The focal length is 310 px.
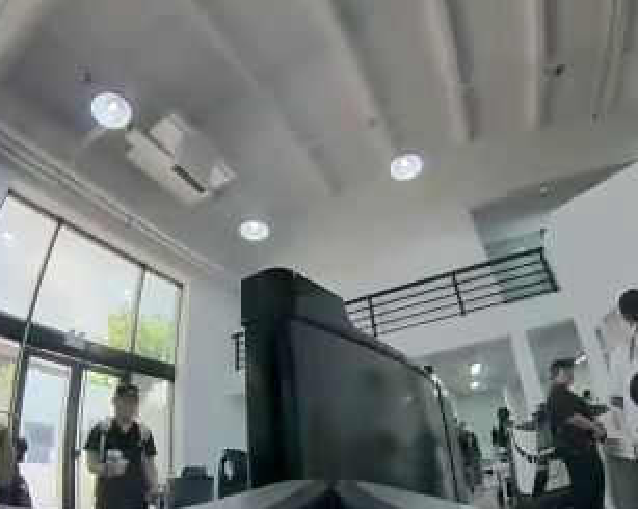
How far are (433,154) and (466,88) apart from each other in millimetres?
1571

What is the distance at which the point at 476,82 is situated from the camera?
5038 mm

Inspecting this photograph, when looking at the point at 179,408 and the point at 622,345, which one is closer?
the point at 622,345

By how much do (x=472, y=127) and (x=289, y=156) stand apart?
3.572m

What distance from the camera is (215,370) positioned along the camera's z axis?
5789 mm

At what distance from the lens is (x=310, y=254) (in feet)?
22.354

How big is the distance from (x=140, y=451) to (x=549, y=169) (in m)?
7.252

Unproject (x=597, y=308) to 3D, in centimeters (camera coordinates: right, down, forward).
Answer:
(318.4, 45.8, 282.2)

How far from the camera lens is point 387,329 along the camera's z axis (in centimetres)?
522.3

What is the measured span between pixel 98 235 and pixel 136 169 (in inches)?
53.46

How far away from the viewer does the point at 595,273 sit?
2.839 metres

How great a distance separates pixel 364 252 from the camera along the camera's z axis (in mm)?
6230

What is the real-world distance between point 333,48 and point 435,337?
4807mm

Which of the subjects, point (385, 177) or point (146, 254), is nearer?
point (146, 254)

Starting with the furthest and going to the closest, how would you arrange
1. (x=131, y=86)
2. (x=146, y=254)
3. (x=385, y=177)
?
(x=385, y=177) > (x=146, y=254) > (x=131, y=86)

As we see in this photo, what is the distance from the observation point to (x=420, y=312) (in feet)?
16.783

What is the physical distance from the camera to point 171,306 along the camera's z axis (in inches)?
231.19

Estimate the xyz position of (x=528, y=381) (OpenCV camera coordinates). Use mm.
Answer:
(3051, 1711, 3718)

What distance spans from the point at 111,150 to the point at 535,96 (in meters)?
7.336

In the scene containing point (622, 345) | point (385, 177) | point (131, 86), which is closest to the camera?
point (622, 345)

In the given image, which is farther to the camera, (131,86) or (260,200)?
(260,200)

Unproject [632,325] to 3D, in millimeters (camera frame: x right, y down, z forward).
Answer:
(2703, 454, 1946)

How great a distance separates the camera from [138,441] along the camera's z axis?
1874 millimetres
